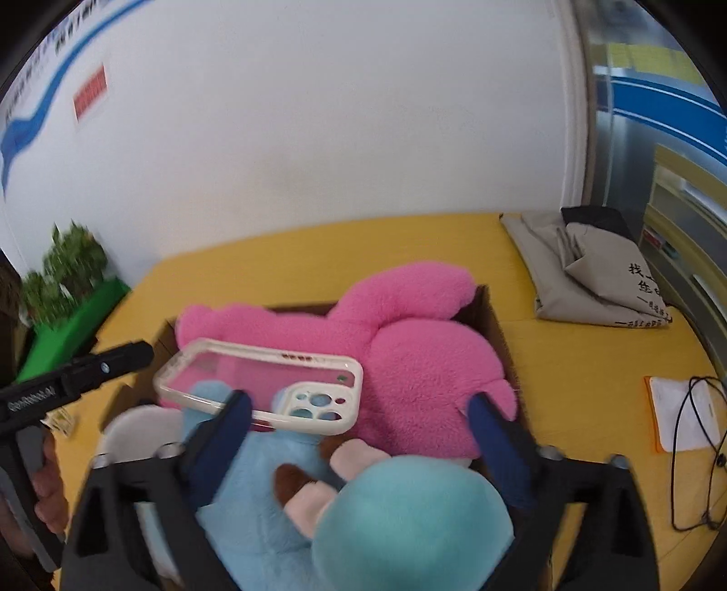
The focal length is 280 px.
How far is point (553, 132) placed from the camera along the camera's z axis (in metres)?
0.45

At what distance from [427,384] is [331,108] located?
607mm

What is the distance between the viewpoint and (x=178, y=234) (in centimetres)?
74.2

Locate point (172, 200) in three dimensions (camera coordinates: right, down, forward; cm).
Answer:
(-57.2, -34.7, 66.0)

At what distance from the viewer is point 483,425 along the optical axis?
9.1 cm

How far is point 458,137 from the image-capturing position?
51.8cm

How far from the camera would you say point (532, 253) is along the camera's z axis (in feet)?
1.39

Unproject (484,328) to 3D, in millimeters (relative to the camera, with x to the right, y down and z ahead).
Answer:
(131, 16, 276)

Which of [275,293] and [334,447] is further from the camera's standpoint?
[275,293]

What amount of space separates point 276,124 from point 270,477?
2.242ft

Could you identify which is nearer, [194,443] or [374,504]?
[194,443]

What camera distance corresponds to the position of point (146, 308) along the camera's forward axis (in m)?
0.60

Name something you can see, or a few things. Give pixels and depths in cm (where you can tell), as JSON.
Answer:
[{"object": "black cable", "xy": [686, 423]}, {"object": "folded grey cloth bag", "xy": [586, 273], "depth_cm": 32.8}, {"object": "box", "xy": [495, 328], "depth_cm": 25.1}, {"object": "blue plush", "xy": [409, 523]}, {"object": "phone case", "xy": [259, 382], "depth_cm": 19.8}, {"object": "pink plush", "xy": [409, 355], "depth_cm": 20.6}]

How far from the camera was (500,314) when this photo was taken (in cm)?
37.3

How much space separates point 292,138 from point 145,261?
29.07 inches

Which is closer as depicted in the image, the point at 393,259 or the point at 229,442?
the point at 229,442

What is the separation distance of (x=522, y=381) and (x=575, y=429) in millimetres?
92

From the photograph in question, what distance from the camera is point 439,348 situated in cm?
20.3
